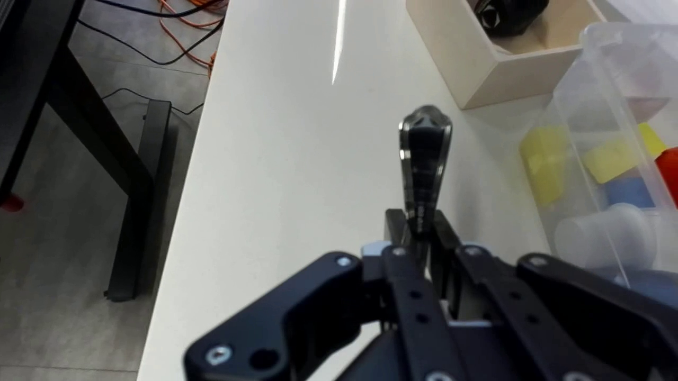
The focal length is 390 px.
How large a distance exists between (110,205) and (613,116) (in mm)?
1191

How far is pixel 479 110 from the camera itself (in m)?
0.350

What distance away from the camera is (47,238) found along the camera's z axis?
1039 mm

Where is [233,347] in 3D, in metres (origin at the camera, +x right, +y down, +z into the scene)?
(-0.024, 0.034, 0.086)

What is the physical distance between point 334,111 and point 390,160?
0.062 m

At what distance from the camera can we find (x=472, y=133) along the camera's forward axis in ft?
1.112

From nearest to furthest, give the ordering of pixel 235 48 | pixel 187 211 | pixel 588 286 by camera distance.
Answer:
1. pixel 588 286
2. pixel 187 211
3. pixel 235 48

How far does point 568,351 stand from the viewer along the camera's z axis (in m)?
0.076

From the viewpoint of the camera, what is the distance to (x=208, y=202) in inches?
10.69

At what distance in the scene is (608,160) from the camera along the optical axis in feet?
0.790

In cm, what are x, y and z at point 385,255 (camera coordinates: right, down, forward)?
(1.4, 2.1, 12.6)

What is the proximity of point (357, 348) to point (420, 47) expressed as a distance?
0.902ft

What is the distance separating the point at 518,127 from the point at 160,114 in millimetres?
1086

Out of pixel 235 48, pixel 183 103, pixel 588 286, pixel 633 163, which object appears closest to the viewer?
pixel 588 286

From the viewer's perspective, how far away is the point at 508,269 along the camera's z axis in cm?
12.5

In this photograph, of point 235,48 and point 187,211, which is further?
point 235,48

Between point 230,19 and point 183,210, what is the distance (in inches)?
7.07

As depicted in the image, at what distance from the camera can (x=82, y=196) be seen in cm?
109.6

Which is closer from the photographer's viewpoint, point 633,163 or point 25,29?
point 633,163

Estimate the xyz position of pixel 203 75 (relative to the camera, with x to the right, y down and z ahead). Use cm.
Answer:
(-46.6, -39.5, 131.3)

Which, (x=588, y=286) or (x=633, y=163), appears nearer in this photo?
(x=588, y=286)

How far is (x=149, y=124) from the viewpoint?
1.143 m

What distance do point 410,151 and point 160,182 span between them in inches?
44.60
